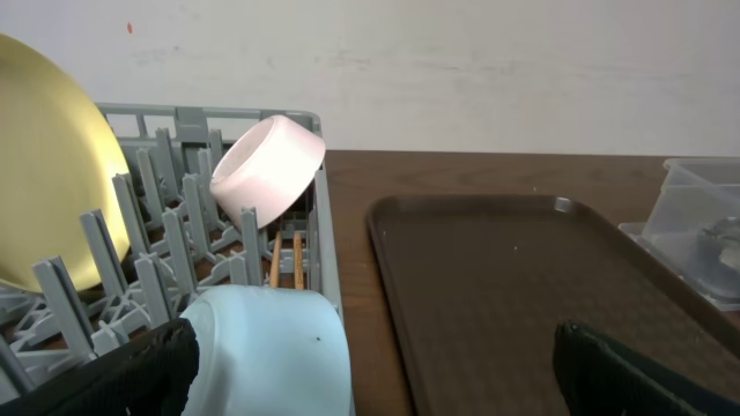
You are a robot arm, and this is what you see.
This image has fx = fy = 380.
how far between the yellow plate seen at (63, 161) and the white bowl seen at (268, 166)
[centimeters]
16.6 centimeters
